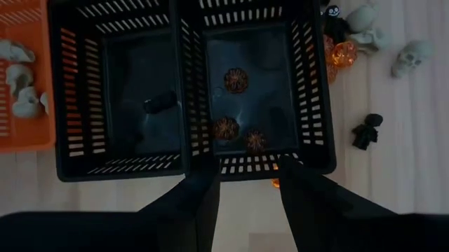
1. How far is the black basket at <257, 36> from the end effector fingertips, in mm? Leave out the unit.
161
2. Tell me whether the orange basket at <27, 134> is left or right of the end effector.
left
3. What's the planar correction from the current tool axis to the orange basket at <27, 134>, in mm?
left 229, down 38
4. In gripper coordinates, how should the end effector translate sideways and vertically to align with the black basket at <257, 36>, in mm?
right 20, up 61
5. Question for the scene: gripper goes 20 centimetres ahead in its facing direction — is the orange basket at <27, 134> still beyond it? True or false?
False.
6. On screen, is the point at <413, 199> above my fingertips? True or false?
False.
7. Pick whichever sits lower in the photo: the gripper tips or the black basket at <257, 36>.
The gripper tips.
